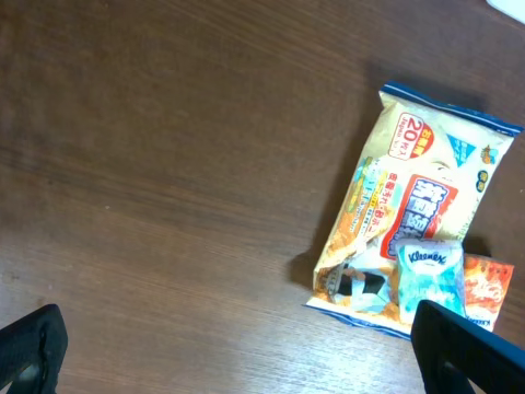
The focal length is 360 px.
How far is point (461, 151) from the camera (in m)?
0.316
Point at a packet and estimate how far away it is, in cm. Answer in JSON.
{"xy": [439, 143], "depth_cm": 31.6}
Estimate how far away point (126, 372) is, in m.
0.344
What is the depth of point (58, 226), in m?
0.312
